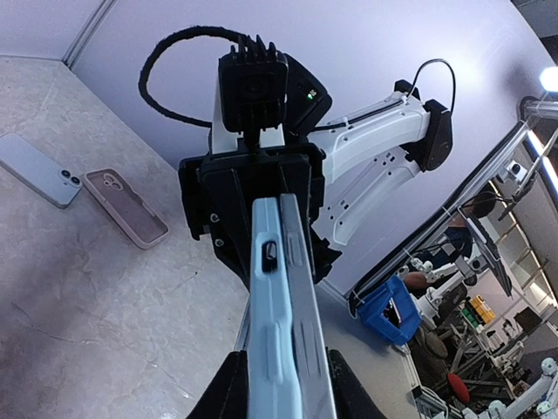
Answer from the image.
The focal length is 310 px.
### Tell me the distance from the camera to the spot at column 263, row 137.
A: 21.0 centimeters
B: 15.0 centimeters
A

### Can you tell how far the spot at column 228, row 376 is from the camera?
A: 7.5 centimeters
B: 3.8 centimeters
A

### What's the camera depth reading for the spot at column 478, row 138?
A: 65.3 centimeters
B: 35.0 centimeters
A

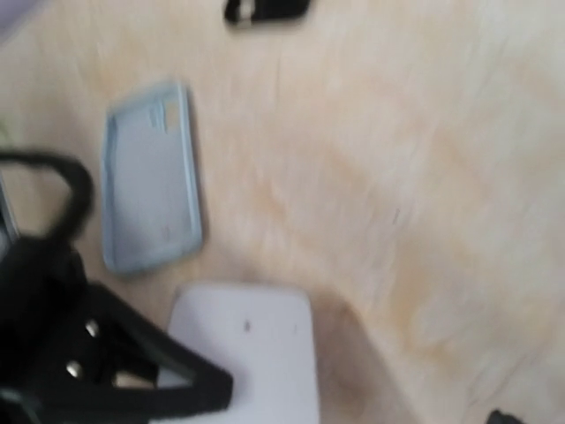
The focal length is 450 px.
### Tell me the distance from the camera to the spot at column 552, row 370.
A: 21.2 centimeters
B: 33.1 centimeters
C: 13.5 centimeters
A

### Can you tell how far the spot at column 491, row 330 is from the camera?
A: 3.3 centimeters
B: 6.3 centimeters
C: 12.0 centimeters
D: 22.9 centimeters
D

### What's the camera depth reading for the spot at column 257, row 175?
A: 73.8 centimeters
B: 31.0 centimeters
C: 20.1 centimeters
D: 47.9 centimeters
B

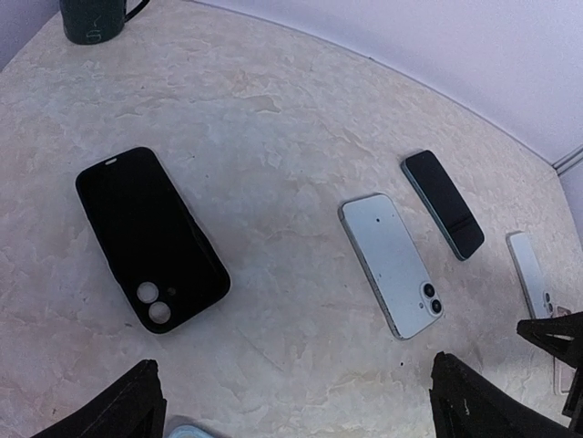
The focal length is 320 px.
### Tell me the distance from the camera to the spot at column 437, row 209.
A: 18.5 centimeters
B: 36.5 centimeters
B

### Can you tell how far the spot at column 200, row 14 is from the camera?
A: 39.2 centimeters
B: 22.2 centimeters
A

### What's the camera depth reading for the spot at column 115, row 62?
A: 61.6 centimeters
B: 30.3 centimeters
B

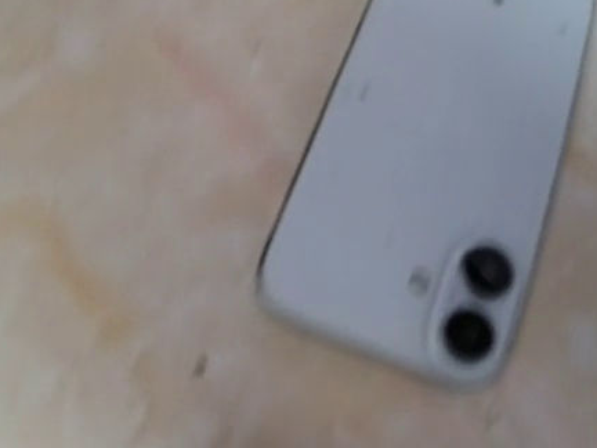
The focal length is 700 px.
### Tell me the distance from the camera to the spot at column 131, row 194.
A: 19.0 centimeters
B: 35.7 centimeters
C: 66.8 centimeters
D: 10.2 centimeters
A

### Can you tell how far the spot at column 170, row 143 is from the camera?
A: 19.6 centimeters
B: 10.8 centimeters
A

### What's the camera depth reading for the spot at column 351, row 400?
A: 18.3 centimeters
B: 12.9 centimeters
A

